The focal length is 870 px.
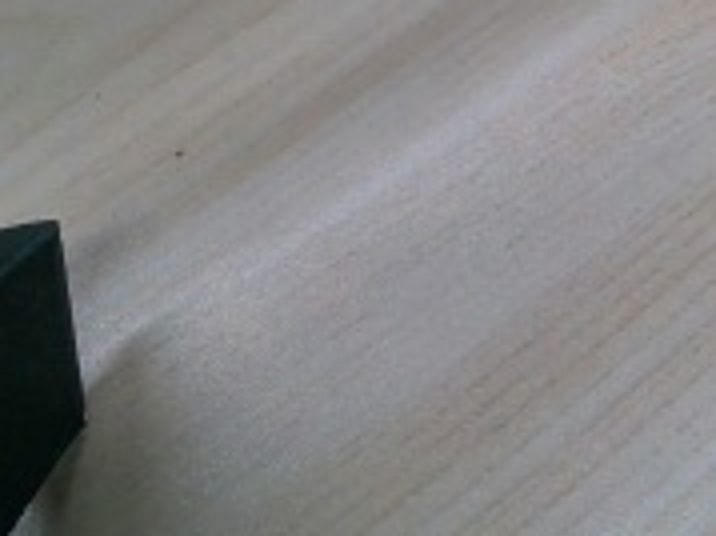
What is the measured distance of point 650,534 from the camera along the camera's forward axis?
0.465 ft

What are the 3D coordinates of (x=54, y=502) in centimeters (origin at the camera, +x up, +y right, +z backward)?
(-3.8, -5.0, -15.0)

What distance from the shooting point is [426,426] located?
15.2 cm

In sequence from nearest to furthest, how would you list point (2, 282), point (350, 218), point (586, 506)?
point (2, 282), point (586, 506), point (350, 218)

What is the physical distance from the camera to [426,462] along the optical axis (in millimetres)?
149

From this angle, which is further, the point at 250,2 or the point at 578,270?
the point at 250,2

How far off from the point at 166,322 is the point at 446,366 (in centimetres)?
5.2

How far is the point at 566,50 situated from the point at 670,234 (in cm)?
4.7

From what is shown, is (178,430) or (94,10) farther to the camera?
(94,10)

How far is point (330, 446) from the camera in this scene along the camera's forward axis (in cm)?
15.1

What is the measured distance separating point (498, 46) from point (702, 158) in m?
0.049

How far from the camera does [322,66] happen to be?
18.5 cm

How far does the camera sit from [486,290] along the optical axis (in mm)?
161

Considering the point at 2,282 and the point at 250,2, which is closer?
the point at 2,282

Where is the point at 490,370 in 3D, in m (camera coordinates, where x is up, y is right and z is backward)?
(-0.018, 0.024, -0.155)

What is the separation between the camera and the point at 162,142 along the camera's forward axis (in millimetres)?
180

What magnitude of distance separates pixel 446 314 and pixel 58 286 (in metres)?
0.074

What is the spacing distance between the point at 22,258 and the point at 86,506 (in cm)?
6.8

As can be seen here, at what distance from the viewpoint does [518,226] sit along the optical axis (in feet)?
0.544

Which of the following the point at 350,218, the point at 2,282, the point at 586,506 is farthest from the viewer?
the point at 350,218

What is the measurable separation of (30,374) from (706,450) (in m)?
0.108

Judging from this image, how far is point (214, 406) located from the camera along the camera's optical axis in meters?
0.156

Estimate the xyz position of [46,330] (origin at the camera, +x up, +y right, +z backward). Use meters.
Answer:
(-0.007, -0.036, -0.103)
